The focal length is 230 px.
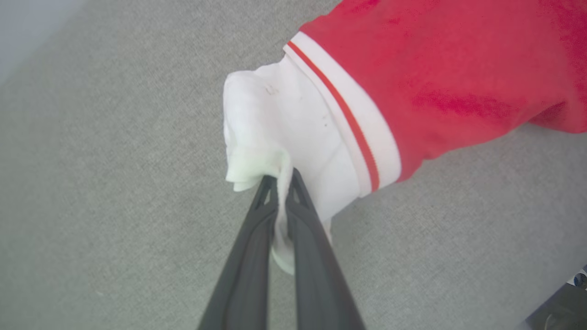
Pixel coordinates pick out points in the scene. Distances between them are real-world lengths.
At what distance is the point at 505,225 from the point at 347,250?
0.120 meters

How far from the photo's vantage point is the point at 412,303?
6.32 inches

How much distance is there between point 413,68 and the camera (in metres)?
0.132

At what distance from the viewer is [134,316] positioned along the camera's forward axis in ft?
0.566

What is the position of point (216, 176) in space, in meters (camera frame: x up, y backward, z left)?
(-0.015, -0.174, 0.059)

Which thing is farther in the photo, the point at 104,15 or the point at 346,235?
the point at 104,15

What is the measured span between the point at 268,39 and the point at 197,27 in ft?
0.220

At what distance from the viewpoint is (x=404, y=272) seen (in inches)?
6.33

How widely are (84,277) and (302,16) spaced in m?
0.287

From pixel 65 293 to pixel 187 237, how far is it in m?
0.131

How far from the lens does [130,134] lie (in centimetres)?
18.8

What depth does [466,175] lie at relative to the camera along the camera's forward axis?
16.1cm

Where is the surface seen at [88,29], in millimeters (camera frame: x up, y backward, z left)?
(131, -217, 210)

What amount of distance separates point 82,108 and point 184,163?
12.1 cm

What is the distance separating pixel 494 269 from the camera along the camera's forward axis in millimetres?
160

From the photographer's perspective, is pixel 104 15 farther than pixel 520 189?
Yes

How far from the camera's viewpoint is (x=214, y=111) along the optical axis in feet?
0.592

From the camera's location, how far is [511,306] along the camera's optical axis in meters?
0.160

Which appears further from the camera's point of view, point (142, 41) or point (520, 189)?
point (142, 41)

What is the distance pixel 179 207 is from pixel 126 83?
0.123m

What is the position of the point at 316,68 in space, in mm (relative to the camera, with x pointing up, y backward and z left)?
(53, -133, -14)
